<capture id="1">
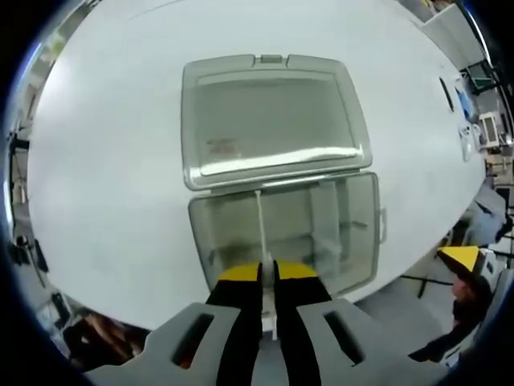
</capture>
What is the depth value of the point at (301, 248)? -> 6.8 inches.
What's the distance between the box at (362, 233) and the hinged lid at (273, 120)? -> 5.8 inches.
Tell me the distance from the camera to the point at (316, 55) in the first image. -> 6.7 inches.
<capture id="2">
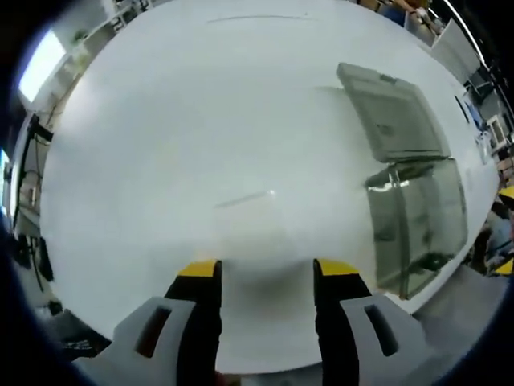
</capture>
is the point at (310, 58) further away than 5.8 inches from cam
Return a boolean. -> True
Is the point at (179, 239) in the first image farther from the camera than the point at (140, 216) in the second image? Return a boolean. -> True
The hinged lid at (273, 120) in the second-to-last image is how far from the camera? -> 5.8 inches.
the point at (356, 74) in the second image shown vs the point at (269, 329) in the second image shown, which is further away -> The point at (356, 74) in the second image shown.
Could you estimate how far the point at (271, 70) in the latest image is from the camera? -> 6.9 inches.
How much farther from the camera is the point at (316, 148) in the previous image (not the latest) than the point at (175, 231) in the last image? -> 0.9 inches.
